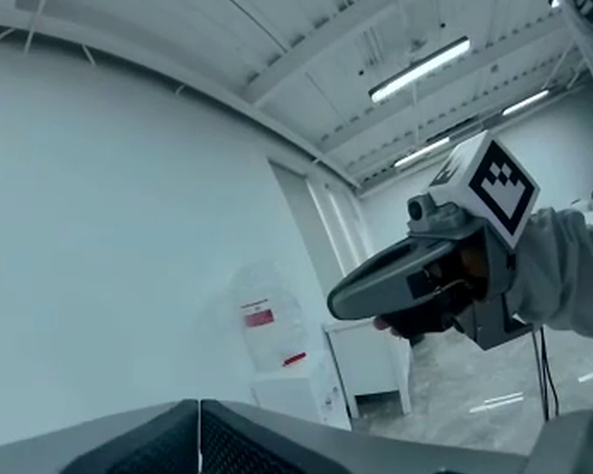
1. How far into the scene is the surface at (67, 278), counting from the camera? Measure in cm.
roughly 57.2 cm
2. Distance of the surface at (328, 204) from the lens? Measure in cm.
roughly 441.4 cm
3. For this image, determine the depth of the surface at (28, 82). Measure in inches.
roughly 26.1 in
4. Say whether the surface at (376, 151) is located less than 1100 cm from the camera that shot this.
yep
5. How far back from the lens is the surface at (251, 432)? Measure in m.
roughly 0.072 m
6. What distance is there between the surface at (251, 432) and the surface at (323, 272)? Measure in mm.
roughly 3055 mm
